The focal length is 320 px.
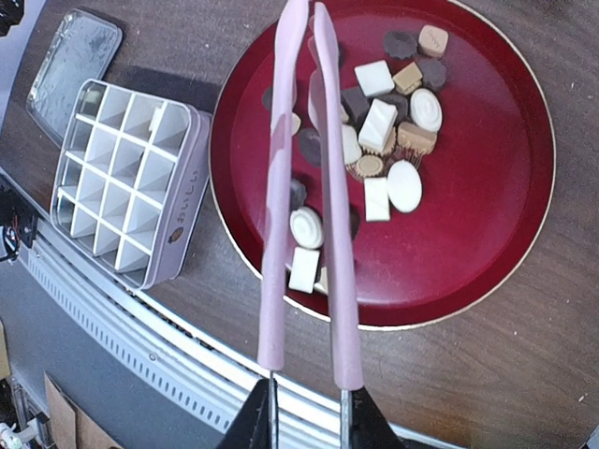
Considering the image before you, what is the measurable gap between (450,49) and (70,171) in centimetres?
43.3

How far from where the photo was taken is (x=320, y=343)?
0.290 m

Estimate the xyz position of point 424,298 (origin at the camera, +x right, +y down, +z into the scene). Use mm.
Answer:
(106, 67, 260)

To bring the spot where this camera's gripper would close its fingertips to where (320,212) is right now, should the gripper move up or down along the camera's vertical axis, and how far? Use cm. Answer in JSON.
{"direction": "up", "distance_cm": 6.3}

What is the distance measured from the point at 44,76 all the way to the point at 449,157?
60.2 centimetres

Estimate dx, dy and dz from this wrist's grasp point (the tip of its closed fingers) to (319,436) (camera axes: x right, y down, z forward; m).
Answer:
(0.016, 0.184, 0.206)

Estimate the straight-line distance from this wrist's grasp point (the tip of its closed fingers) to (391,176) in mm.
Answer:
189

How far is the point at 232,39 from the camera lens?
11.32 inches

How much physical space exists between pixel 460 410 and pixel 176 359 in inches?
12.76

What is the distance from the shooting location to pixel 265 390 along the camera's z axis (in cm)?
8.2

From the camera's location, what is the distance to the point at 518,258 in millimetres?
217

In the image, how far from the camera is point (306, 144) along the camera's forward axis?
25.6 cm

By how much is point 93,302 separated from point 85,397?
0.211 meters

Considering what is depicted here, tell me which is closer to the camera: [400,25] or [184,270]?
[400,25]

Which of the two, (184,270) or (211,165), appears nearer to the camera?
(211,165)

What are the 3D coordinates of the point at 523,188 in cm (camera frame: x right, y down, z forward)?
(19.2, -2.9, 23.1)

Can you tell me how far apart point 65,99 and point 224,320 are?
1.300 ft

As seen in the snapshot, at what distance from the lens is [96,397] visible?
388 millimetres

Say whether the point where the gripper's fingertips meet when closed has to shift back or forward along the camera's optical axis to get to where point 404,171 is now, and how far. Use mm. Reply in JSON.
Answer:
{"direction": "forward", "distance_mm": 149}

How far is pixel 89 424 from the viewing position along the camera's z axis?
40.7 cm

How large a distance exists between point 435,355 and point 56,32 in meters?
0.719

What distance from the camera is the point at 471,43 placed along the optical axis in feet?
0.752

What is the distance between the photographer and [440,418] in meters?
0.266

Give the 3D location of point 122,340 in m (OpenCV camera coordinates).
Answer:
(-0.241, 0.158, 0.354)
